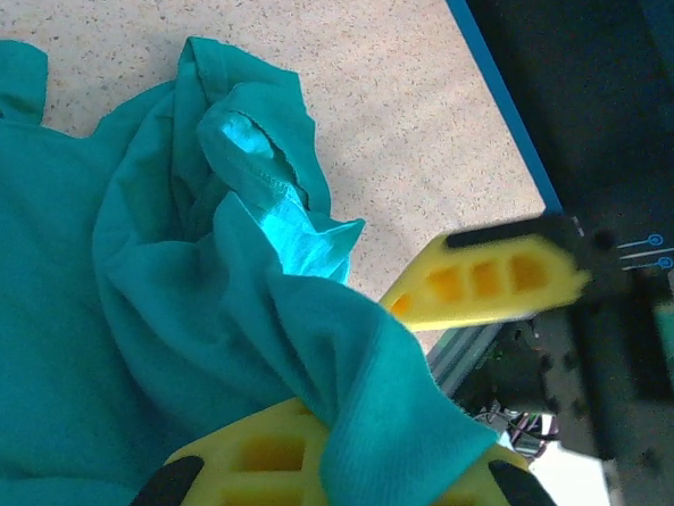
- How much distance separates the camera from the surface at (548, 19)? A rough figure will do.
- Depth: 55 cm.
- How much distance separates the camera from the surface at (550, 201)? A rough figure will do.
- Depth: 63 cm.
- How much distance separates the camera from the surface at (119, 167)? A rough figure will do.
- Depth: 26 cm.
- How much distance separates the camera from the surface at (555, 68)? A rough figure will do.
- Depth: 58 cm.
